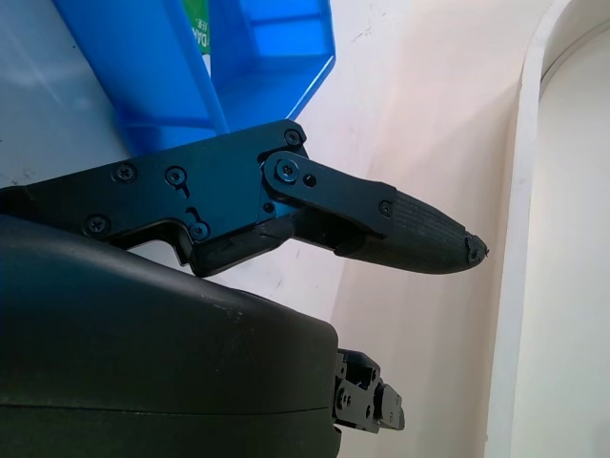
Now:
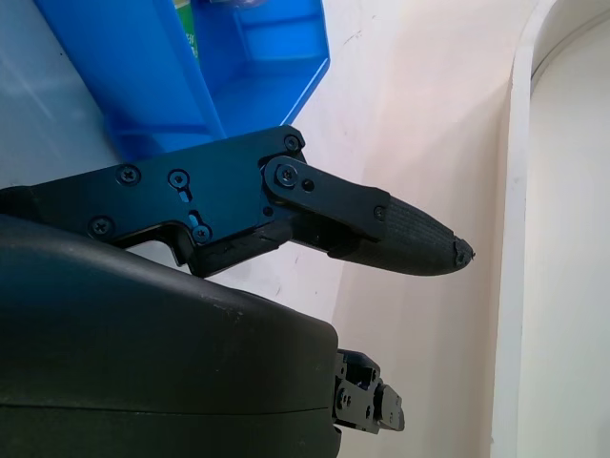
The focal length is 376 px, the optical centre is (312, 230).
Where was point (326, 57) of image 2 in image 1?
[332, 55]
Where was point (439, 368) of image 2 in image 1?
[439, 367]
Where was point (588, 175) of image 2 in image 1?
[595, 178]
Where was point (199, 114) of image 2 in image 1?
[203, 107]
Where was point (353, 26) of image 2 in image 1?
[362, 24]
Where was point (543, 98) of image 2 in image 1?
[553, 100]
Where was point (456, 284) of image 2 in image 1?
[458, 284]
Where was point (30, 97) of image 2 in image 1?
[43, 88]
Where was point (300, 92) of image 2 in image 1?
[305, 88]
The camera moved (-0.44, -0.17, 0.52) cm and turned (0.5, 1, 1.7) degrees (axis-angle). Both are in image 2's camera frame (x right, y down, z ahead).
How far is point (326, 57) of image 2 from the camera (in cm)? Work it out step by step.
Same point in image 1: (332, 55)
Lens distortion: small
With the camera's turn undone = (332, 55) rotated by (-0.5, -1, -1.7) degrees = (320, 59)
Parallax in x = 320 − 326 = -6 px, too small to triangulate
Depth by eye ≈ 27.0 cm
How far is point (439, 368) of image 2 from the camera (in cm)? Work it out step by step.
Same point in image 1: (439, 367)
Lens distortion: small
With the camera's turn undone = (439, 367) rotated by (-0.5, -1, -1.7) degrees = (436, 366)
Parallax in x = 436 − 439 = -3 px, too small to triangulate
Depth by eye ≈ 60.0 cm
